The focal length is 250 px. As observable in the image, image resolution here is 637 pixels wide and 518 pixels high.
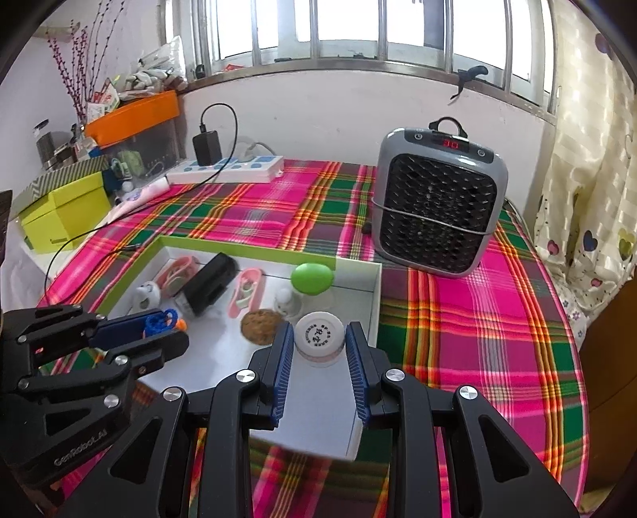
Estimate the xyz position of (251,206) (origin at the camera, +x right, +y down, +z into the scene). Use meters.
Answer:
(-0.093, -0.088, 0.337)

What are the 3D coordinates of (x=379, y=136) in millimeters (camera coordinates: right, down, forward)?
(132, -275, 454)

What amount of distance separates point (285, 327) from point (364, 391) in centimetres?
5.2

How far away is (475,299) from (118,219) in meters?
0.56

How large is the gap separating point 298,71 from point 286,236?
39.3cm

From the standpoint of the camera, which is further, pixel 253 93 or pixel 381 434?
pixel 253 93

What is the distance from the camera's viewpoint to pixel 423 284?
21.7cm

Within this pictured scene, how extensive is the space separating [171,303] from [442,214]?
0.26m

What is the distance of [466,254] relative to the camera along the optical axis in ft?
0.61

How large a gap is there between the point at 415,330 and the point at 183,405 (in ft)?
0.57

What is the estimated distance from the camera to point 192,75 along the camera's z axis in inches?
16.84

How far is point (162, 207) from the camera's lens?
36.5 cm

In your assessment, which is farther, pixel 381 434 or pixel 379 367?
pixel 381 434

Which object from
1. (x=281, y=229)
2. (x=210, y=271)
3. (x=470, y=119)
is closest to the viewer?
(x=210, y=271)

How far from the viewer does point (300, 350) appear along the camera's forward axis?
0.381ft

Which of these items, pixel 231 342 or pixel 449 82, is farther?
pixel 449 82

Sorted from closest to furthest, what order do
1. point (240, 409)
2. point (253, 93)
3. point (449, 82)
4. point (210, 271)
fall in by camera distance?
point (240, 409), point (210, 271), point (449, 82), point (253, 93)

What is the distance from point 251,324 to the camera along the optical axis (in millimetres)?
165

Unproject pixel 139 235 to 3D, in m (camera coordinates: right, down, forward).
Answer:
(-0.272, -0.049, 0.304)

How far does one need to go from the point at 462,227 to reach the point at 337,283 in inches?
4.70

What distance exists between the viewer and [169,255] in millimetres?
254

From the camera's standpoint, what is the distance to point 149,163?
46.2cm

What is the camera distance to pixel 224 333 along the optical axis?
7.39 inches
